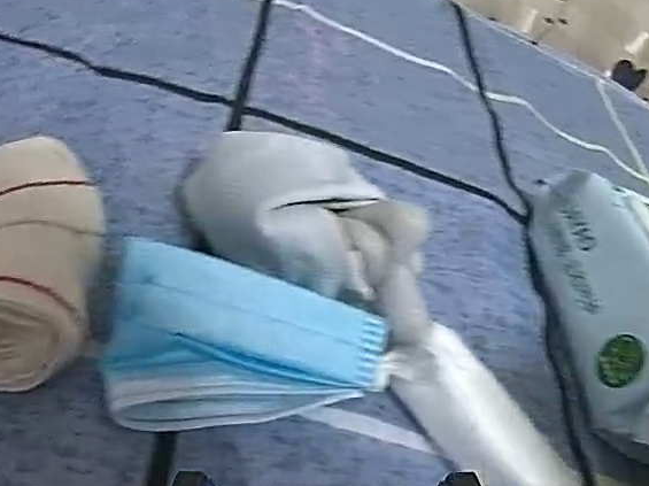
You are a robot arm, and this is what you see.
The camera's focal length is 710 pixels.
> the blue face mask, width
Around 46 mm across.
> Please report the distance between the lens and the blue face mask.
Roughly 202 mm from the viewpoint.
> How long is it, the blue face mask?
Around 85 mm long.
